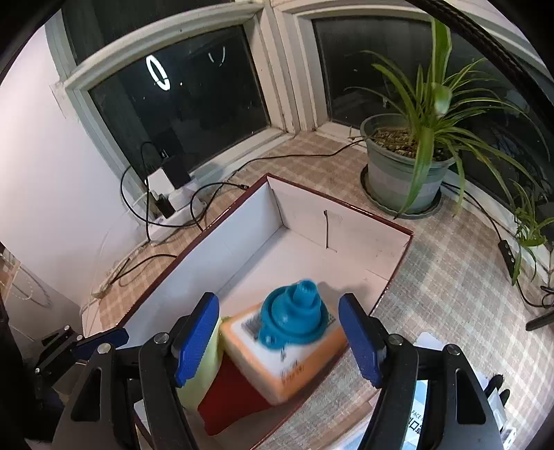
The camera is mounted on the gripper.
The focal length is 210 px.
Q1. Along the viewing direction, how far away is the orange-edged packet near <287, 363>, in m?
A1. 0.146 m

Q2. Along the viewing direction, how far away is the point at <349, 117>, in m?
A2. 0.435 m

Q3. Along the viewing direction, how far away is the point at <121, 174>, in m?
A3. 0.302 m

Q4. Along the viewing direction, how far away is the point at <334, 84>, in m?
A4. 0.389 m

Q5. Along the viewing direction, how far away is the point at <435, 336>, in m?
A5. 0.186 m

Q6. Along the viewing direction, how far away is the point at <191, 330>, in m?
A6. 0.080 m

